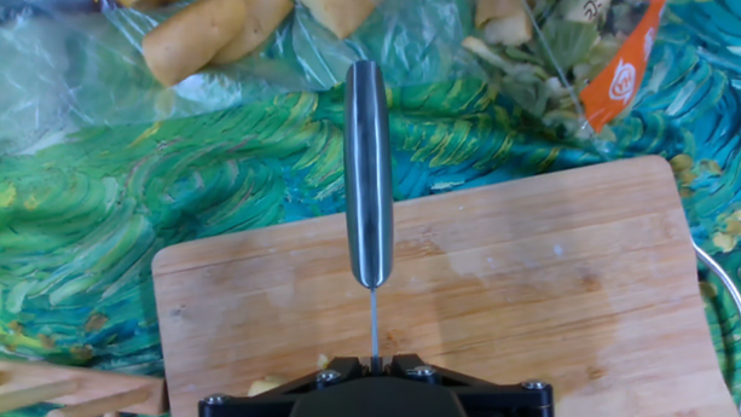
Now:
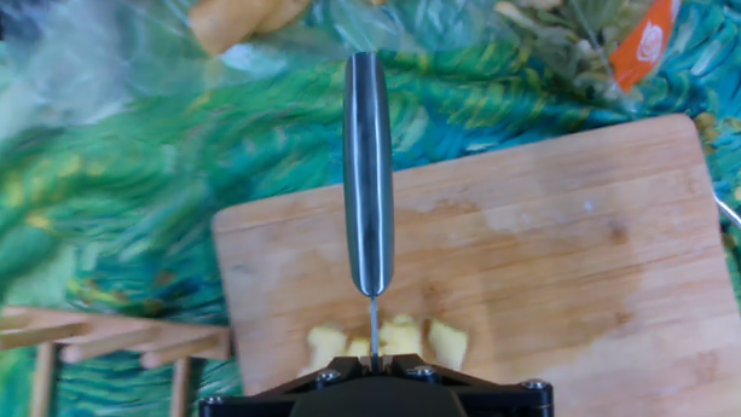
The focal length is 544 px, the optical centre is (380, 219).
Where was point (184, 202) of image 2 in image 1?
[124, 239]
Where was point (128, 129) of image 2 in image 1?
[69, 160]
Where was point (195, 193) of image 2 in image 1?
[135, 230]
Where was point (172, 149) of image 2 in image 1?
[114, 182]
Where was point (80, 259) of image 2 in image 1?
[6, 300]
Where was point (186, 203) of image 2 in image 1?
[126, 240]
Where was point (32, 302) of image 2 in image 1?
out of view
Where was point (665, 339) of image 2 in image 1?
[644, 397]
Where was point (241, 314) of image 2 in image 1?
[176, 365]
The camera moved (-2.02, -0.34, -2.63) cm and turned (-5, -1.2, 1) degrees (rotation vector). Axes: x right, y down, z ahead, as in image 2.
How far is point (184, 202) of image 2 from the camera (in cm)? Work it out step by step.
Same point in image 1: (124, 239)
Lens distortion: small
With the camera's turn undone = (124, 239) rotated by (5, 1.2, -1) degrees = (138, 196)
Disparity in x = 138 - 184 = -46 px
Pixels from centre = 138 - 380 = -242 px
Depth = (focal length * move right - pixels from centre * move ahead) / disparity = (544 * (-2.02) - (-242) * (-2.63)) / (-46) = (-1098.88 - 636.46) / (-46) = -1735.34 / (-46) = 37.7 cm
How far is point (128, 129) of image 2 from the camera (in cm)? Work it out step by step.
Same point in image 1: (69, 160)
Lens distortion: small
With the camera's turn undone = (69, 160) rotated by (5, 1.2, -1) degrees = (79, 118)
Disparity in x = 79 - 128 = -49 px
Pixels from centre = 79 - 380 = -301 px
Depth = (focal length * move right - pixels from centre * move ahead) / disparity = (544 * (-2.02) - (-301) * (-2.63)) / (-49) = (-1098.88 - 791.63) / (-49) = -1890.51 / (-49) = 38.6 cm
